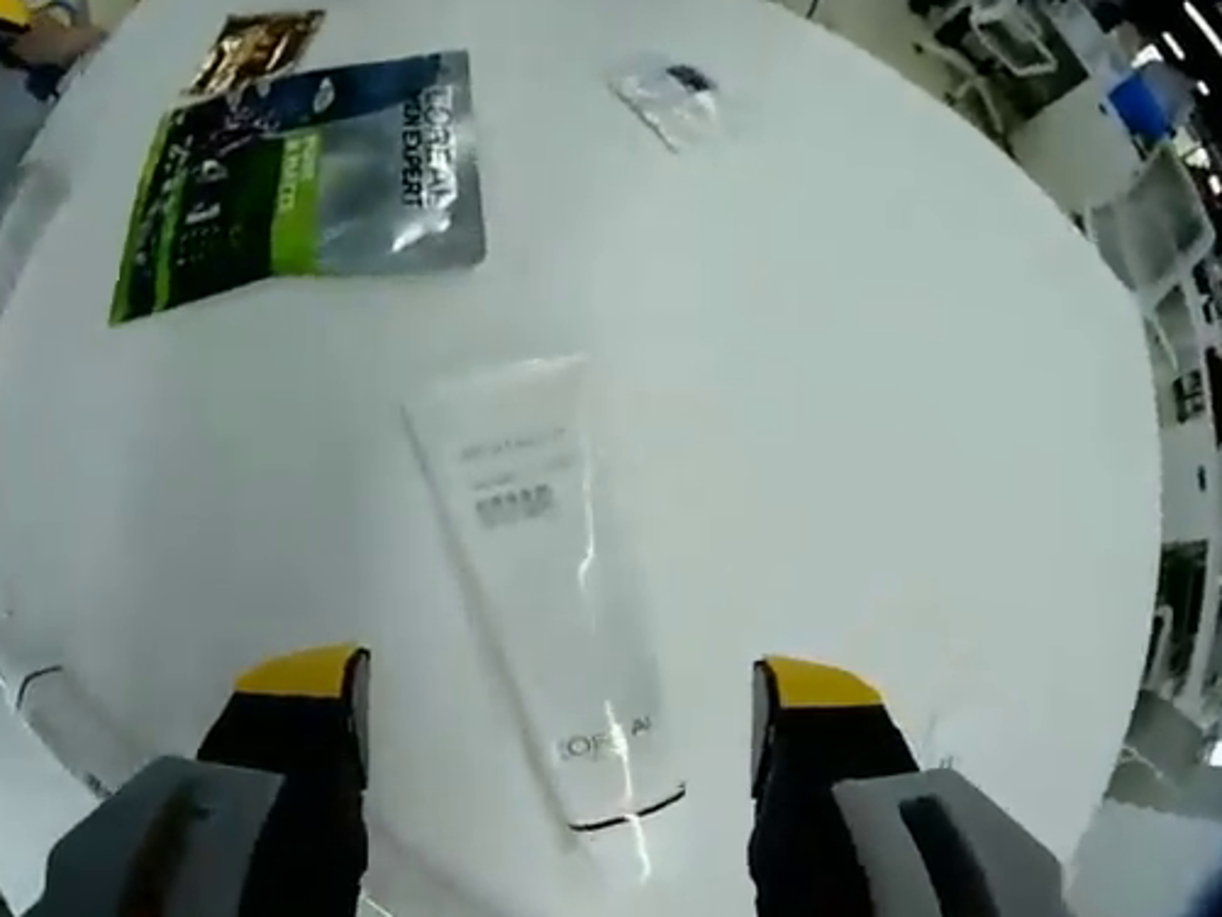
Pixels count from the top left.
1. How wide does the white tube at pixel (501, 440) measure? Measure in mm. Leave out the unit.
54
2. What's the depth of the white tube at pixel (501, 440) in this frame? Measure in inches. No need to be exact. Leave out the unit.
7
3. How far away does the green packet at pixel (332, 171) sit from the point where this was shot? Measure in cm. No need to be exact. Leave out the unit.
17
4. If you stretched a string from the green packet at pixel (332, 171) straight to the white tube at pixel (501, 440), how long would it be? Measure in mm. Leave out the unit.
123
